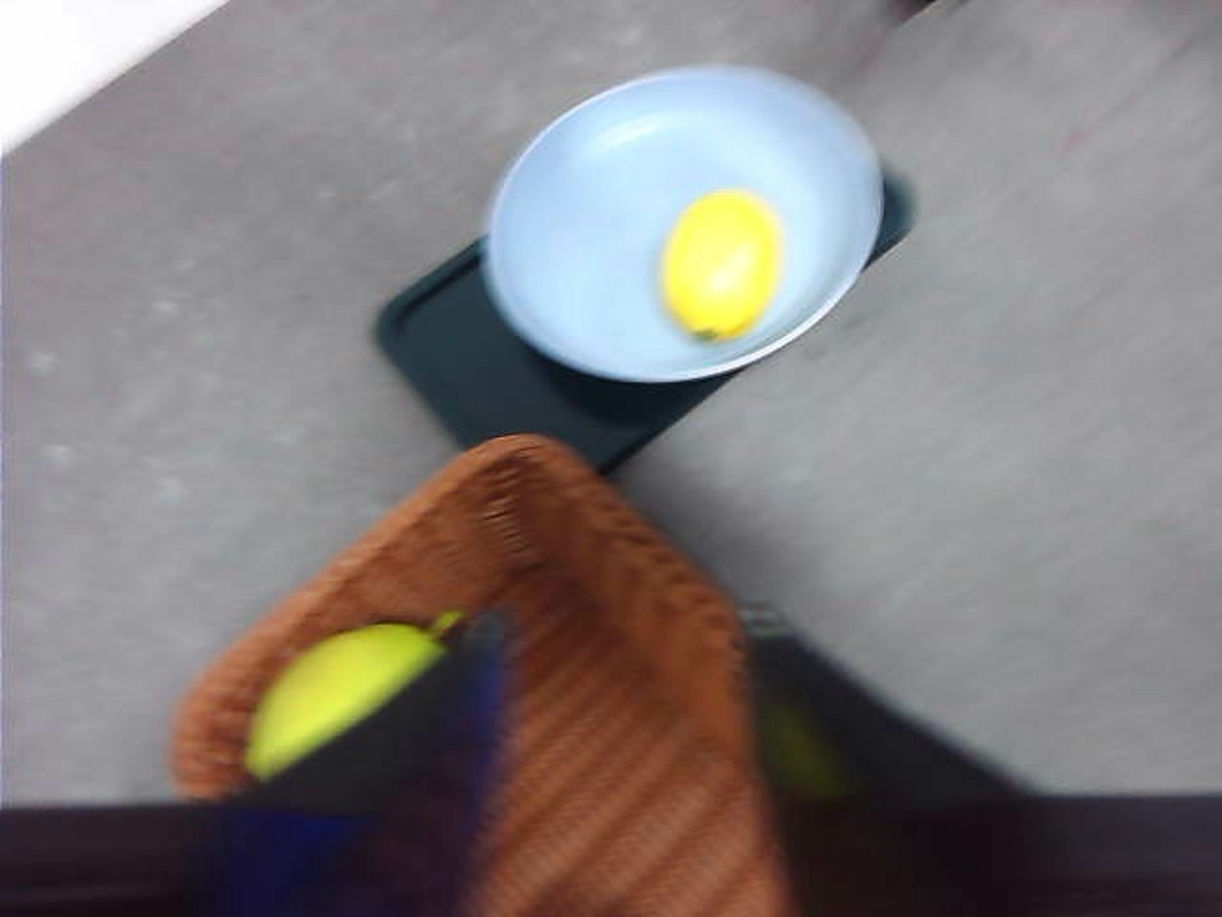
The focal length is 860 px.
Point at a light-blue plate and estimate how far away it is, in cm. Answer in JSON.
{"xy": [592, 199], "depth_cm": 50.7}
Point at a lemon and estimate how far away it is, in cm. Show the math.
Pixel: (722, 253)
Opposite edges: (721, 190), (721, 337)
Size in the image = 337 − 190 = 147 px
Actual size ≈ 7.2 cm
Depth = focal length × actual size ÷ size in the image = 860 × 7.2 ÷ 147 = 42.1 cm
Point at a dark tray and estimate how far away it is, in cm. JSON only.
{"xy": [478, 373], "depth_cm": 46.9}
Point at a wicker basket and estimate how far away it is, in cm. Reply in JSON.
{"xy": [631, 812], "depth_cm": 34.5}
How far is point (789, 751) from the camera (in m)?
0.10
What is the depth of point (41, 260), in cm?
57.4
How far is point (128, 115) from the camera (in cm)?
62.4
